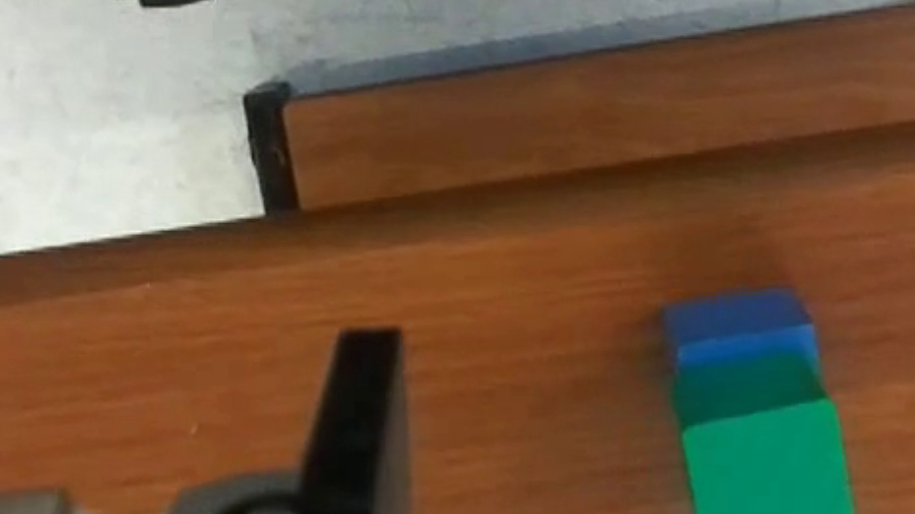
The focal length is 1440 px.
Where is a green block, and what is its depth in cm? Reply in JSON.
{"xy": [774, 481], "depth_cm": 27.1}
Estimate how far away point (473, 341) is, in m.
0.332
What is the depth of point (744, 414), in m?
0.271
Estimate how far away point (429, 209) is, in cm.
33.3
